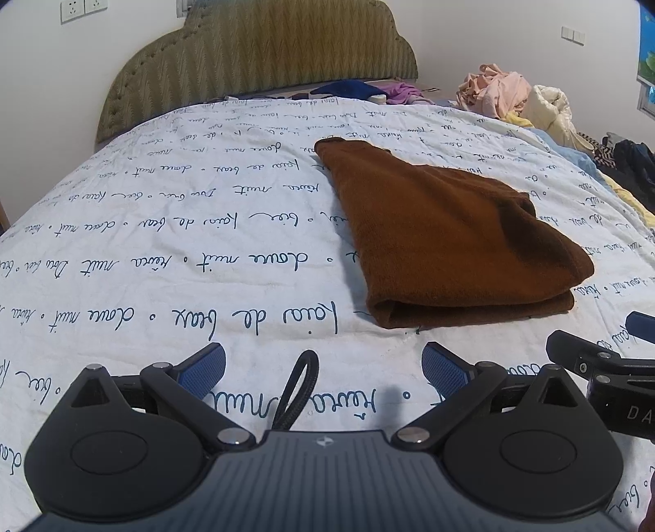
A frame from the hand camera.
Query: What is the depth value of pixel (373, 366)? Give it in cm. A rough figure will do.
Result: Roughly 18 centimetres
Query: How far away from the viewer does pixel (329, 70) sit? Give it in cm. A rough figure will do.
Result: Roughly 135 centimetres
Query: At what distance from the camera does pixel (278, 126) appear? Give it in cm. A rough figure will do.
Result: Roughly 54 centimetres
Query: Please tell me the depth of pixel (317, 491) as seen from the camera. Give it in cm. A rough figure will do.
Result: Roughly 4 centimetres
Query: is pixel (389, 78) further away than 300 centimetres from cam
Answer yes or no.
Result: No
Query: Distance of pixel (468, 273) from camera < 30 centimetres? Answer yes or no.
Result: Yes
